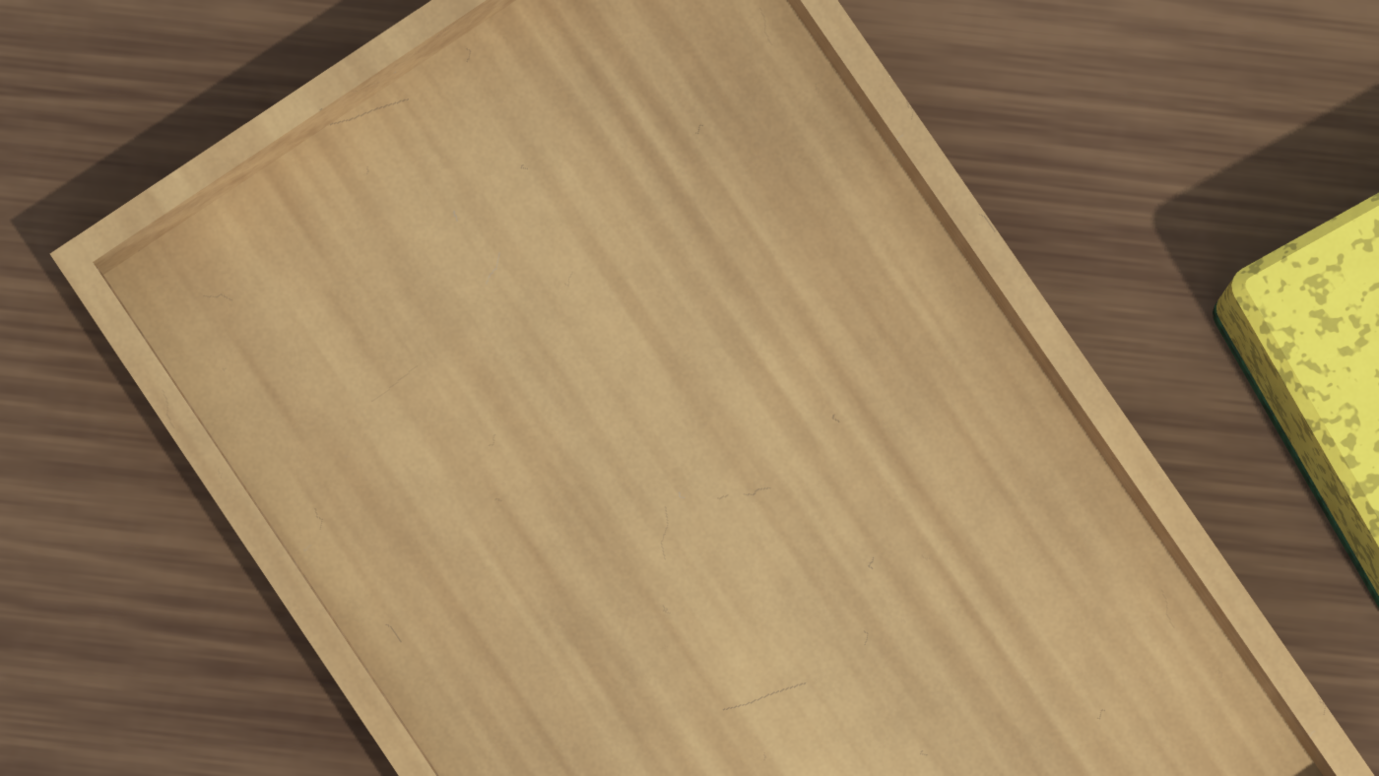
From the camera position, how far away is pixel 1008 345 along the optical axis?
0.869m

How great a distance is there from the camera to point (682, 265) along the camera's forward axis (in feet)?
2.857

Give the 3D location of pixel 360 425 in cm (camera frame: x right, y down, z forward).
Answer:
(-5.6, 0.6, 86.8)

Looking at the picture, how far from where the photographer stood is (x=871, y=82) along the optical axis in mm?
859

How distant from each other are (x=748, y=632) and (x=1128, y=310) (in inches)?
3.34

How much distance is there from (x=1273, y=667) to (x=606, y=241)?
0.133 meters

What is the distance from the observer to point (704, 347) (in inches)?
34.21

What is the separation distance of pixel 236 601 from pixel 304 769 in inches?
1.21

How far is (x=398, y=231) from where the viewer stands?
0.872 m

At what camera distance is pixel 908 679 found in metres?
0.862

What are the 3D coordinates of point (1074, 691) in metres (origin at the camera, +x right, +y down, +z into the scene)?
(0.064, 0.051, 0.862)

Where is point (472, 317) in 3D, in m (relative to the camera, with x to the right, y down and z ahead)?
(-0.037, -0.012, 0.870)

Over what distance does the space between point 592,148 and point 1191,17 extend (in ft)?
0.344

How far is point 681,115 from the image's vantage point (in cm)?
87.4

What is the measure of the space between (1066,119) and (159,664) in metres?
0.179

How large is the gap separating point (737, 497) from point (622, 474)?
0.065 feet

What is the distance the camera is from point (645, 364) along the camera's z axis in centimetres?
86.9

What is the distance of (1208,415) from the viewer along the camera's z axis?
0.870 m
